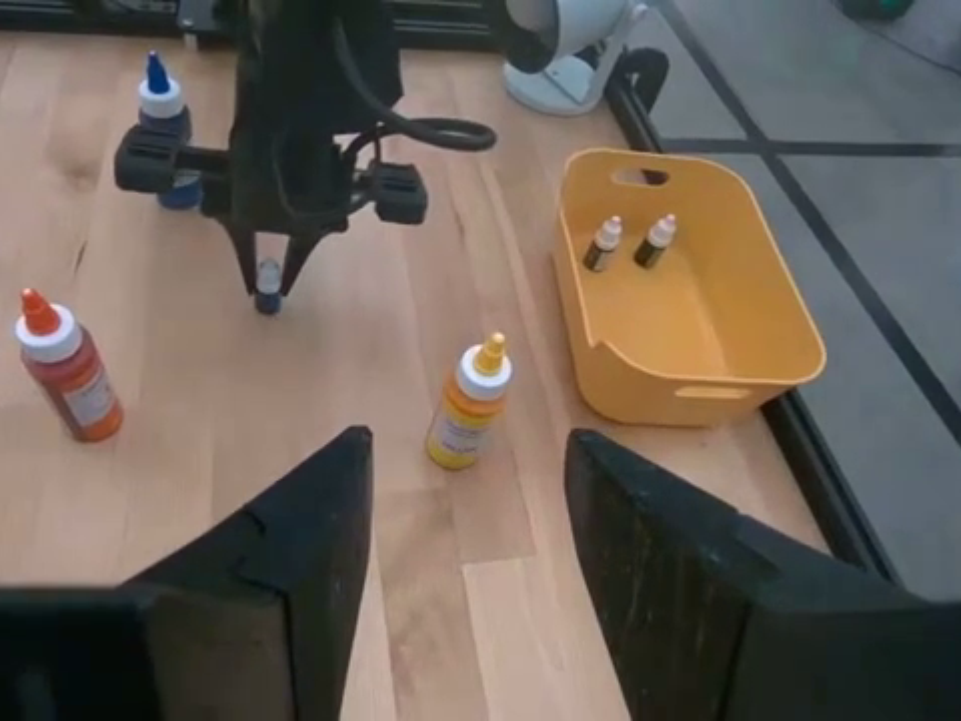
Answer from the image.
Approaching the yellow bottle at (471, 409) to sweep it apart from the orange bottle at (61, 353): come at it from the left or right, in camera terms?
left
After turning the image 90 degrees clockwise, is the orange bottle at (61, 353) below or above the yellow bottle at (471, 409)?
above
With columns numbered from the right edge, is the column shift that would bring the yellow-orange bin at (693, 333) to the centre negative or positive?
positive
